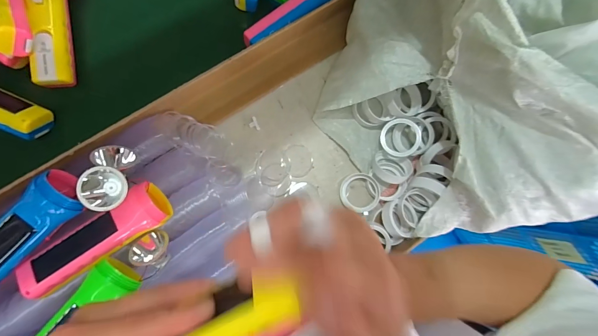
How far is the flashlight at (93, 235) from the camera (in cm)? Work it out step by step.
Endpoints: (19, 291), (164, 194)
Actual size ≈ 18.8 cm
Apparent size = √((164 − 19)² + (291 − 194)²) = 174 px
Focal length ≈ 300 px
Depth = focal length × actual size / apparent size = 300 × 18.8 / 174 = 32.4 cm
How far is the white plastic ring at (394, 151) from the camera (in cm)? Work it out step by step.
Endpoints: (379, 137), (421, 137)
Actual size ≈ 5.8 cm
Apparent size = 421 − 379 = 42 px
Depth = focal length × actual size / apparent size = 300 × 5.8 / 42 = 41.4 cm
